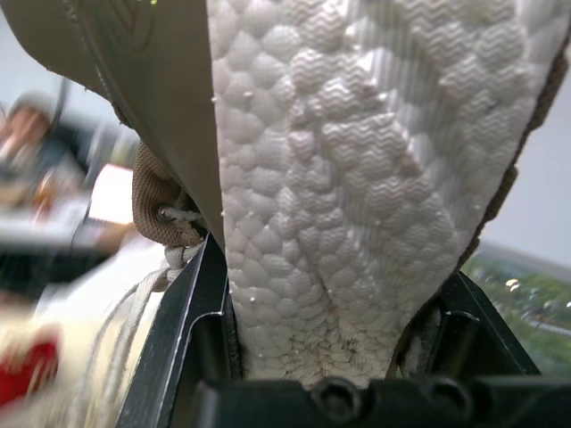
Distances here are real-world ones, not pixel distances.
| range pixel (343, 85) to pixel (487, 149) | 3 centimetres |
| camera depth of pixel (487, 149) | 7 centimetres |
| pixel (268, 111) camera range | 7 centimetres |
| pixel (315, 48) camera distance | 6 centimetres |
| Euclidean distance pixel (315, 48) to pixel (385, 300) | 5 centimetres |
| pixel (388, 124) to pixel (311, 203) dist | 2 centimetres |
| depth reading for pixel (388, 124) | 6 centimetres |
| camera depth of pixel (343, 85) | 6 centimetres |
